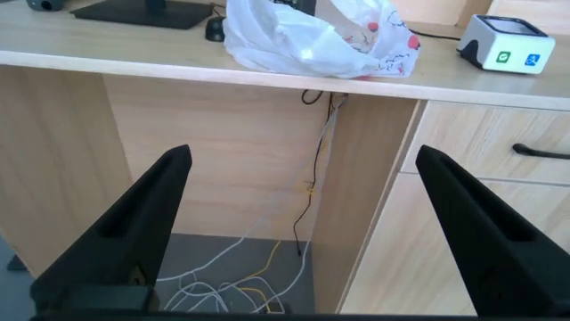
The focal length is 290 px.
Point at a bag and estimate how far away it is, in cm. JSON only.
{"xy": [312, 40], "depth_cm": 30.6}
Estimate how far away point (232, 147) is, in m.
1.023
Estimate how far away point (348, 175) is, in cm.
75.7
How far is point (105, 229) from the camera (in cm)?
8.2
